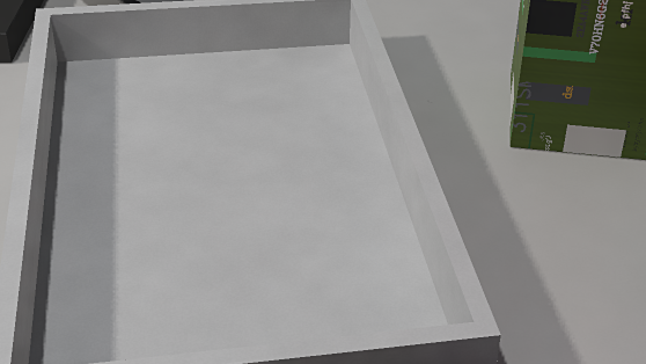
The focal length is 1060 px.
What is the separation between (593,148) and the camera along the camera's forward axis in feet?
1.649

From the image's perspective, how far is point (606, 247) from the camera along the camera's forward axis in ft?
1.481

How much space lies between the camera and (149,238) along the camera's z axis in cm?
44.8

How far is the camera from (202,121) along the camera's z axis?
1.702 feet

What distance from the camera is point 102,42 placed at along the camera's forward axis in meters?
0.558

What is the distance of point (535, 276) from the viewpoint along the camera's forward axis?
0.436 meters

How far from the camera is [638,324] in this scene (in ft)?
1.361

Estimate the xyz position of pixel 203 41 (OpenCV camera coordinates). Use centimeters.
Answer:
(-6.4, -7.5, 56.7)

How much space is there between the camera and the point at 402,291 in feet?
1.390

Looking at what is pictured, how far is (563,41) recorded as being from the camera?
1.546 ft
